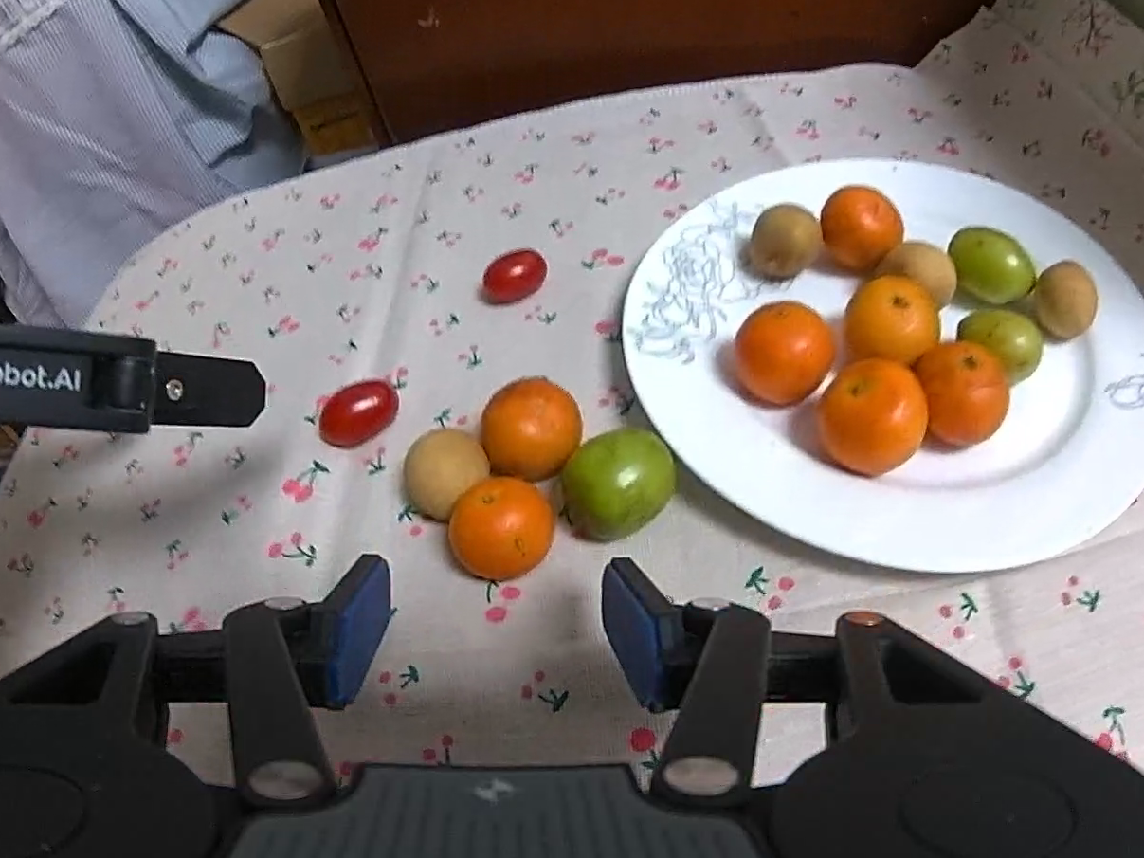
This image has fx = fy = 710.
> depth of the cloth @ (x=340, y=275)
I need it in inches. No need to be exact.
approximately 14 inches
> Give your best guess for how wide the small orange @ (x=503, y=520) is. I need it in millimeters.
approximately 30 millimeters
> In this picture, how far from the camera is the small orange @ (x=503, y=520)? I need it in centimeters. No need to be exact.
approximately 19 centimeters
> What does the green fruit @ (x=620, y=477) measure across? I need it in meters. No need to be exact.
approximately 0.03 meters
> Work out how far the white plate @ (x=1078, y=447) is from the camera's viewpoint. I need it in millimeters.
approximately 160 millimeters
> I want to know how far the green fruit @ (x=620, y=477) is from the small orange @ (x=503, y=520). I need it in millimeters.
approximately 34 millimeters
